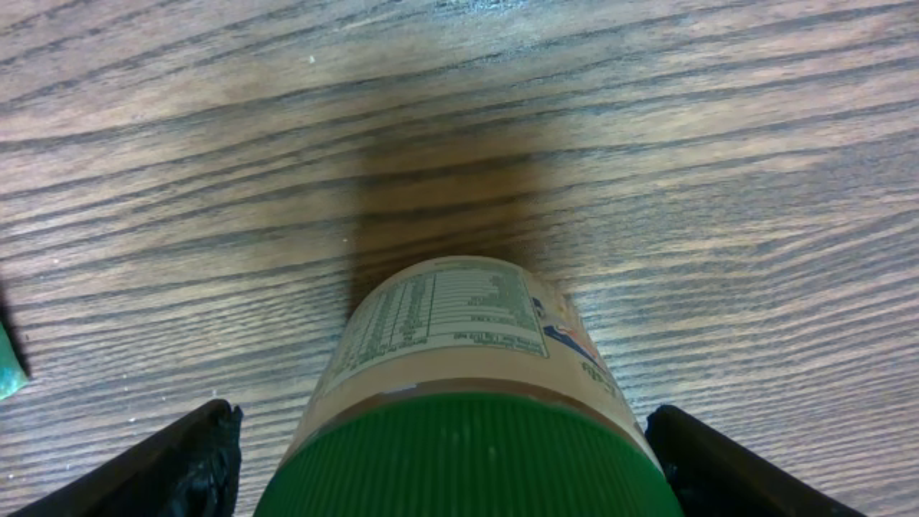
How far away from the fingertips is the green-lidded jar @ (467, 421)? 1.5 inches.
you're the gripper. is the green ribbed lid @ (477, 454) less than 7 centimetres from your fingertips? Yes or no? Yes.
